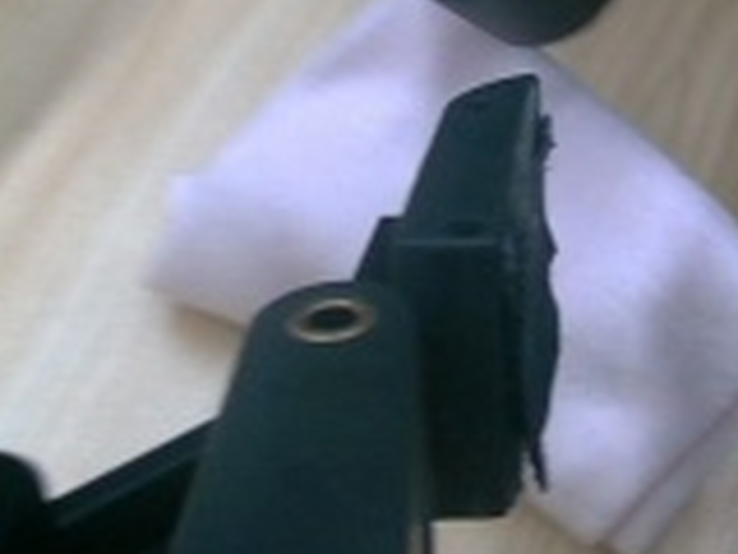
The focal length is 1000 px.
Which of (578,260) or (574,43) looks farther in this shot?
(574,43)

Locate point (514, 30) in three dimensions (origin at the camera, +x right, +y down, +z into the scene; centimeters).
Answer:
(1.9, -3.3, 13.2)

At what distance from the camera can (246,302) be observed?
0.170 meters

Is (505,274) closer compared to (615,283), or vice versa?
(505,274)

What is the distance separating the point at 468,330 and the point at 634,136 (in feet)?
0.261

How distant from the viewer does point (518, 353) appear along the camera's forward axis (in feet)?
0.262

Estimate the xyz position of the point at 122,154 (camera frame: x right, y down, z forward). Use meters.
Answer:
(-0.045, -0.024, 0.205)

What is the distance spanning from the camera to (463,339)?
0.257 ft

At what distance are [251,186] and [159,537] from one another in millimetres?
88

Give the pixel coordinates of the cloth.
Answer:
[560,293]

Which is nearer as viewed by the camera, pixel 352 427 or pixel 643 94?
pixel 352 427

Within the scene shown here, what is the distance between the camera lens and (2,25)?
229 millimetres

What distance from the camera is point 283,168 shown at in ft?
0.509

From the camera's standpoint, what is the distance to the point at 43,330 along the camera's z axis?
0.611 ft

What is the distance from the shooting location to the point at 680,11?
0.677 ft

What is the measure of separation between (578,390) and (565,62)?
8.9 cm

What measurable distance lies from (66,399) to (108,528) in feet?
0.360

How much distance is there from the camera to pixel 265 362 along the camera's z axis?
72 mm
